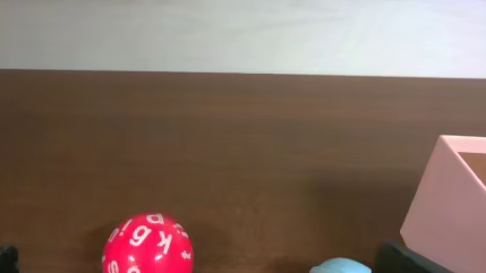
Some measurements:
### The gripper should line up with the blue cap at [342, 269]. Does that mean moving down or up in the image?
down

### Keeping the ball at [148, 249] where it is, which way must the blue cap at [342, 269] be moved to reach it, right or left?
left

